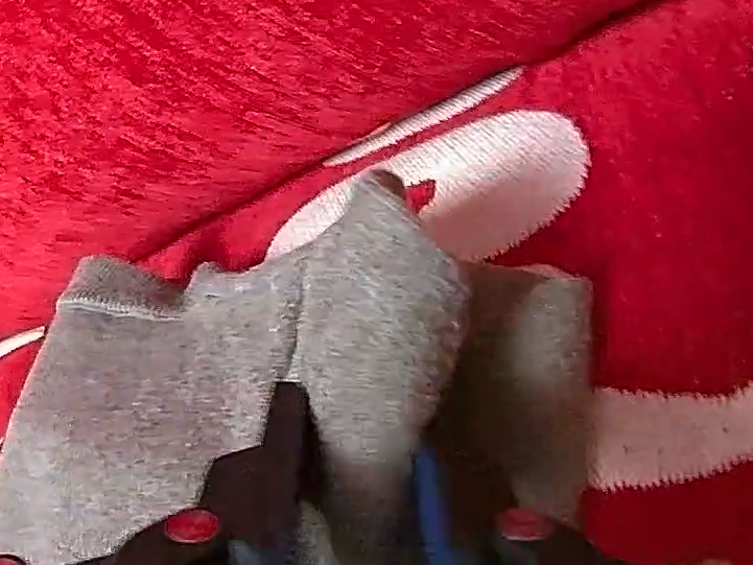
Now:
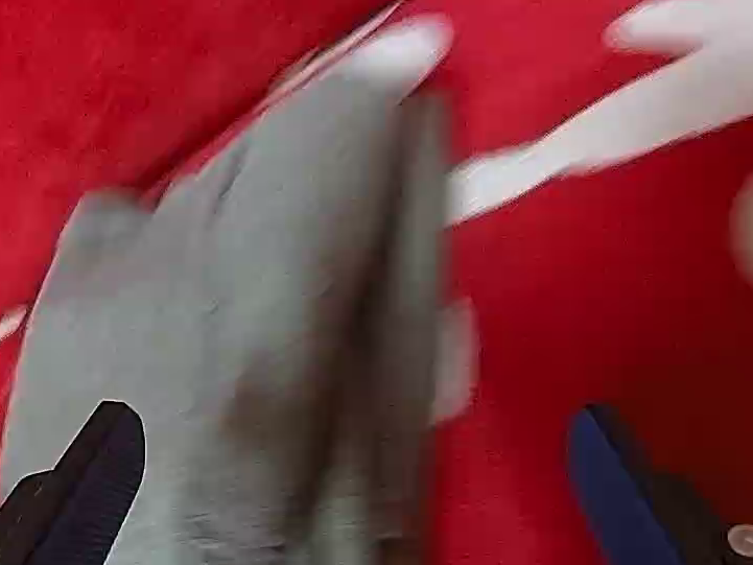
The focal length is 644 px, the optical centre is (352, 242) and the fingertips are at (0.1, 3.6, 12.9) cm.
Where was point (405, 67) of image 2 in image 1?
[521, 192]
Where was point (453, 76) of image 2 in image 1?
[592, 244]
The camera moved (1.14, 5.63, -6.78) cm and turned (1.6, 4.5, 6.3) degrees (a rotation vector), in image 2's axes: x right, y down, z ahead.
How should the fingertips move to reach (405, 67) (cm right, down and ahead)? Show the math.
Match in image 1: (521, 192)
Lens distortion: small
With the camera's turn undone = (521, 192) rotated by (-1.6, -4.5, -6.3) degrees = (462, 196)
Shift in y = 196 - 67 = 129 px
Pixels from centre = 196 - 242 = -46 px
Depth = (focal length * move down - pixels from centre * move ahead) / shift = (644 * 5.63 - (-46) * (-6.78)) / 129 = (3625.72 - 311.88) / 129 = 3313.84 / 129 = 25.7 cm
Right of the camera ~ 2.2 cm
Down from the camera ~ -7.2 cm
From the fingertips = (right, down, depth) - fingertips = (2.2, -7.2, 25.7) - (0.1, 3.6, 12.9) = (2.1, -10.8, 12.8) cm
Would the fingertips close on that exact spot? no
